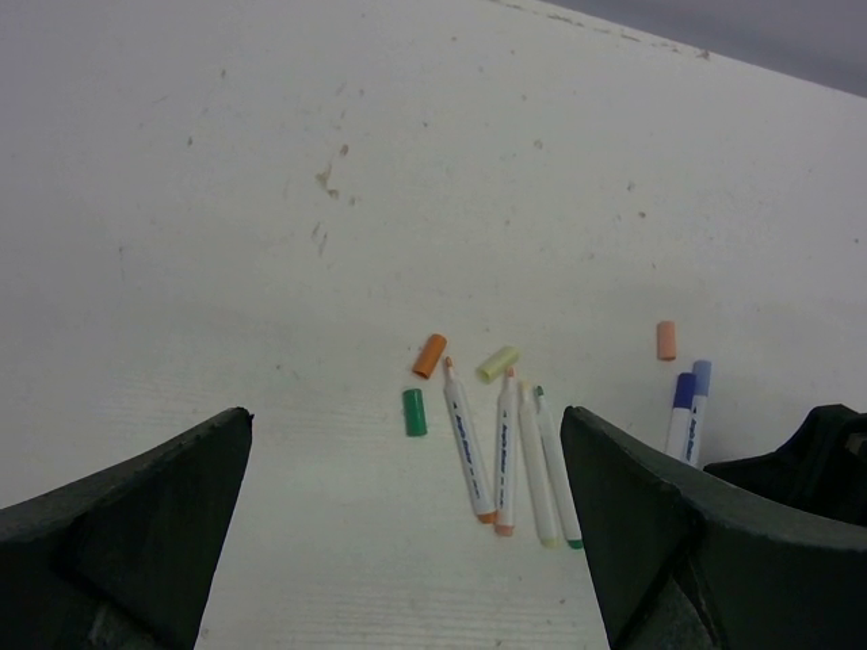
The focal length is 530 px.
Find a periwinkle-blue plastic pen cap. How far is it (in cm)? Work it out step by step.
Position in the image: (684, 392)
Edge pixels: (682, 408), (687, 373)
Span in pixels = √((687 − 682)² + (408 − 373)²) = 35 px
Actual span ≈ 2.8 cm
Distance = focal length × actual span / span in pixels = 530 × 2.8 / 35 = 42.4 cm
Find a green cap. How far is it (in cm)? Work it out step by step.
Position in the image: (413, 405)
Edge pixels: (411, 388), (417, 435)
Span in pixels = √((417 − 411)² + (435 − 388)²) = 47 px
Actual span ≈ 3.1 cm
Distance = focal length × actual span / span in pixels = 530 × 3.1 / 47 = 35.0 cm
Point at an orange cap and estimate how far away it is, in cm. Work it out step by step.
Position in the image: (426, 364)
Edge pixels: (420, 376), (440, 335)
Span in pixels = √((440 − 420)² + (376 − 335)²) = 46 px
Actual span ≈ 3.2 cm
Distance = focal length × actual span / span in pixels = 530 × 3.2 / 46 = 36.9 cm
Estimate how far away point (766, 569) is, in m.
0.060
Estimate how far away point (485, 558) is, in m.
0.341
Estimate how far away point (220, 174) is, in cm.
36.3
